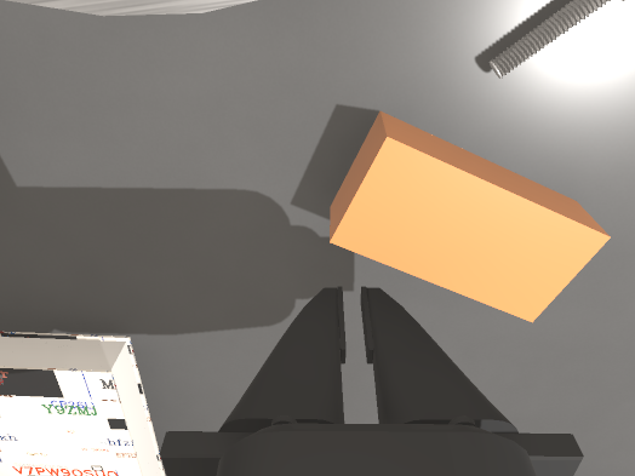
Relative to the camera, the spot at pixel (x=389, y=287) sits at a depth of 176 millimeters.
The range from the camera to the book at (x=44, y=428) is 196 millimeters.
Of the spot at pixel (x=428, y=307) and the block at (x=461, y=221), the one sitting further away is the spot at pixel (x=428, y=307).
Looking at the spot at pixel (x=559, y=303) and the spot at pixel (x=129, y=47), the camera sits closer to the spot at pixel (x=129, y=47).
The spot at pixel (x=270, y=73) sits 137 millimeters from the camera.
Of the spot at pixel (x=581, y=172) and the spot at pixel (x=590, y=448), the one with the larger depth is the spot at pixel (x=590, y=448).
